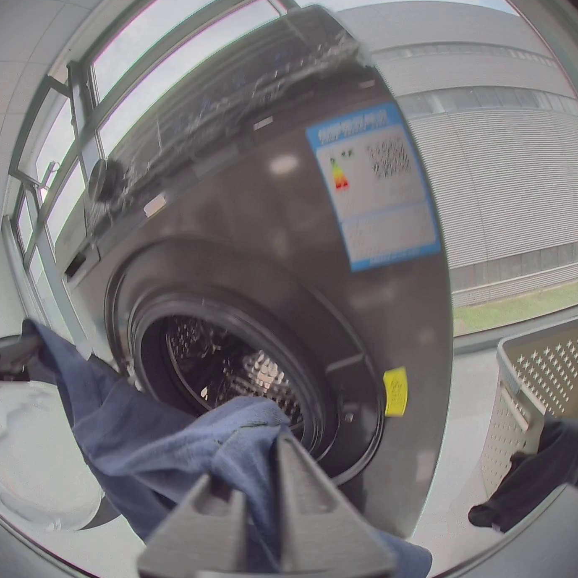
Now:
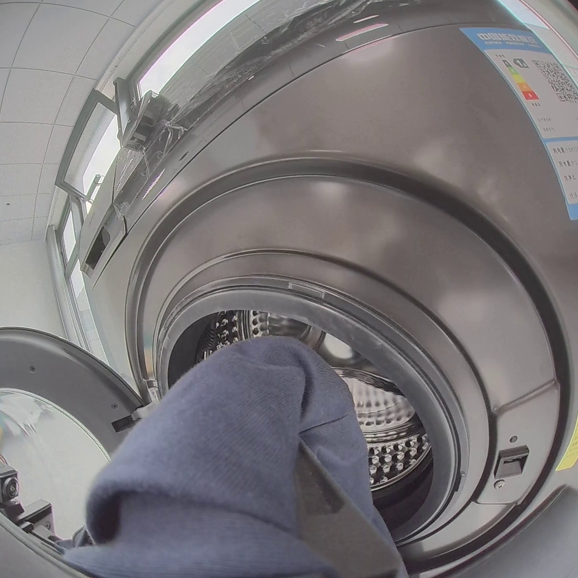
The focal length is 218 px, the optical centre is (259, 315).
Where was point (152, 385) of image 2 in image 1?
[129, 363]
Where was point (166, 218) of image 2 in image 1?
[129, 256]
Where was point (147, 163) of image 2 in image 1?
[110, 215]
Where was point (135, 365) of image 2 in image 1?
[115, 350]
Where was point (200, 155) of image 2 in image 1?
[146, 221]
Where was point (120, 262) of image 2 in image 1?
[96, 278]
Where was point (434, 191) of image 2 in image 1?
[266, 261]
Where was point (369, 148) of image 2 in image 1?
[234, 236]
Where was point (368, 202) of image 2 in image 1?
[236, 264]
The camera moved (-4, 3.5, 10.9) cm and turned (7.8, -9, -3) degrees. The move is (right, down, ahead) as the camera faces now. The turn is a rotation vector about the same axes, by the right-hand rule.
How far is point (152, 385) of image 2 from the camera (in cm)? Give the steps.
Same point in image 1: (129, 363)
Lens distortion: too large to triangulate
Estimated depth ≈ 28.6 cm
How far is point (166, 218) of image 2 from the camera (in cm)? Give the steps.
Same point in image 1: (129, 256)
Lens distortion: too large to triangulate
Estimated depth ≈ 16.7 cm
